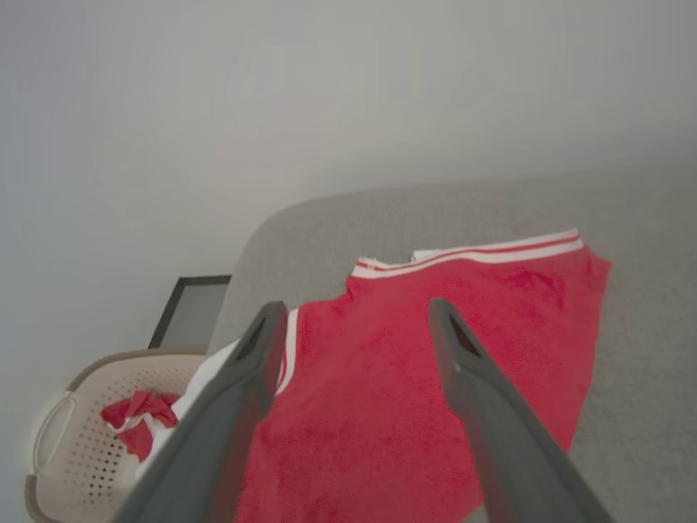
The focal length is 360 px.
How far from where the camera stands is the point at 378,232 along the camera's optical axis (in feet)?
1.251

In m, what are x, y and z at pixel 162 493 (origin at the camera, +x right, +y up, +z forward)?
(-0.029, -0.036, 0.056)

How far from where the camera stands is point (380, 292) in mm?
279

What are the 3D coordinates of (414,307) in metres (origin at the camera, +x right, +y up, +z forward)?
(0.046, -0.032, 0.245)

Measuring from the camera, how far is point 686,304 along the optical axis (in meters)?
0.251

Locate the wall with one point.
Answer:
[46,146]

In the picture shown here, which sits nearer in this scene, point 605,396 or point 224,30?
point 605,396

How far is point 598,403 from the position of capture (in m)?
0.223

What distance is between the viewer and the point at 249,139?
0.534 meters

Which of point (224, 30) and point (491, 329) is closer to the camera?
point (491, 329)

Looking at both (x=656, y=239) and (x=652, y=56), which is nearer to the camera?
(x=656, y=239)

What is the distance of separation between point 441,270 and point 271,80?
1.179ft

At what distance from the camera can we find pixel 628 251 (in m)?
0.294

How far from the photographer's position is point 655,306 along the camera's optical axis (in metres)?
0.255

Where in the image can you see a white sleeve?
(191, 398)

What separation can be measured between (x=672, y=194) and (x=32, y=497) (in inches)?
34.31

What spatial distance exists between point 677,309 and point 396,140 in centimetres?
38.1

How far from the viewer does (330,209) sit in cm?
43.9

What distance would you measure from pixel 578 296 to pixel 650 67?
373 millimetres
